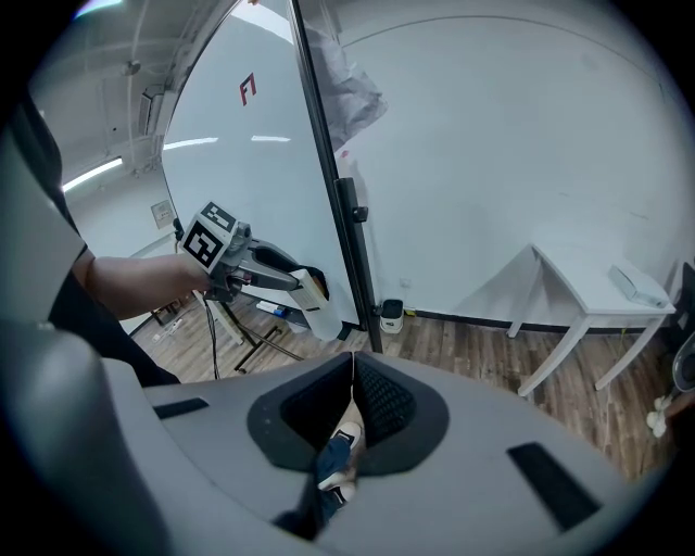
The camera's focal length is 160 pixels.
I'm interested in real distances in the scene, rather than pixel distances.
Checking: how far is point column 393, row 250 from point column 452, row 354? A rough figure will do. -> 897 millimeters
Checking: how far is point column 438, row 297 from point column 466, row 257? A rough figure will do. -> 384 millimeters
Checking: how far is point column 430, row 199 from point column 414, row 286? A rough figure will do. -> 658 millimeters
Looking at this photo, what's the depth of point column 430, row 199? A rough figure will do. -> 884 millimeters
